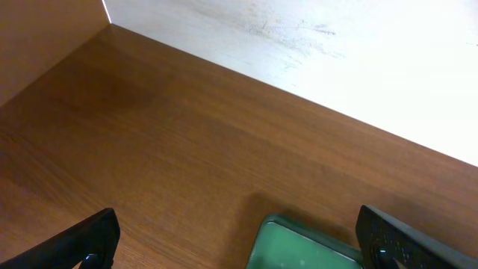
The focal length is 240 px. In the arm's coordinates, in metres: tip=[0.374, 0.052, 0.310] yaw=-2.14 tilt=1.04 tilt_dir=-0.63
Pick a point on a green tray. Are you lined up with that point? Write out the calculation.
Green tray: at (291, 246)
Going straight down, the gripper lands: below the image
Offset right in the image ≈ 0.119 m
Offset up in the image ≈ 0.040 m
Image right, in the arm's axes = (cos(yaw), sin(yaw)) = (cos(-2.14), sin(-2.14)) = (-0.539, -0.842)
Image up, in the arm's axes = (-sin(yaw), cos(yaw)) = (0.842, -0.539)
Move = offset right × image right + offset up × image up = 0.119 × (-0.539, -0.842) + 0.040 × (0.842, -0.539) = (-0.030, -0.122) m
Target = tip + move = (0.374, 0.052) + (-0.030, -0.122) = (0.344, -0.070) m
Length of the move = √((-0.030)² + (-0.122)²) = 0.126 m
Lined up (within 0.02 m)? 0.126 ≥ 0.02, so no
